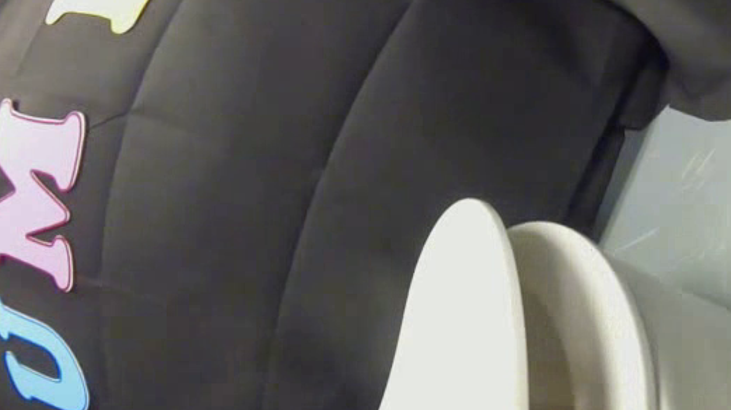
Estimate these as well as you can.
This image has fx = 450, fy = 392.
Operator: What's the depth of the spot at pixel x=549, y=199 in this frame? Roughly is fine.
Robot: That's 36 in.
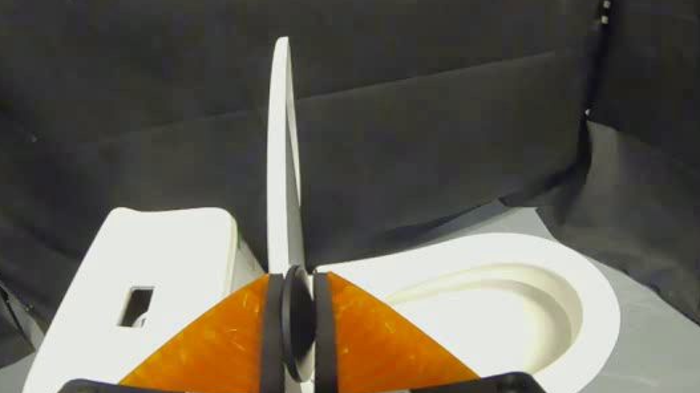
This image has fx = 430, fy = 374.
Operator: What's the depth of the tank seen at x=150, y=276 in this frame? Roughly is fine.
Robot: That's 19 in.
